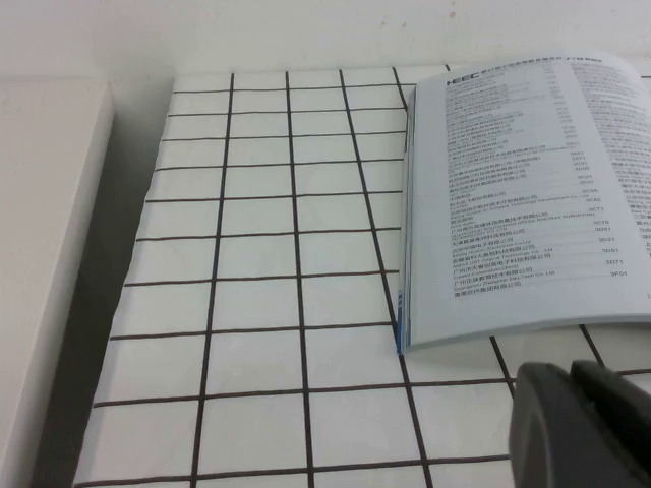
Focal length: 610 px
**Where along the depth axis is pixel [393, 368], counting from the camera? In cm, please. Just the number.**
31.6

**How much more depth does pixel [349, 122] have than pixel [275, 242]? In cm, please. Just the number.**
10.7

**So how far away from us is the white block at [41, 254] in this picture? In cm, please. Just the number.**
38.3

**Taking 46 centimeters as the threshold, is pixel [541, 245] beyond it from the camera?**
no

